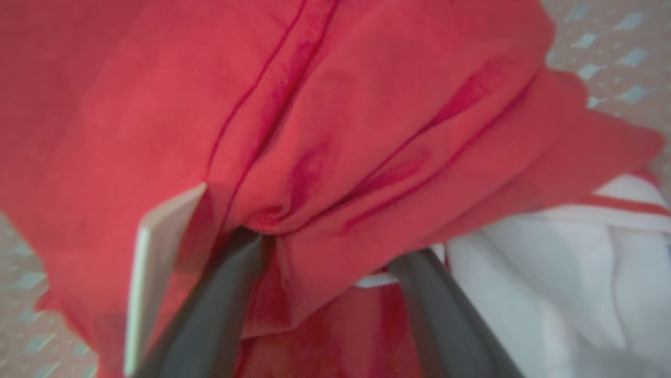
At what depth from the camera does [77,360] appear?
0.111 metres

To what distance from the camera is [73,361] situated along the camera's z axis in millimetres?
110
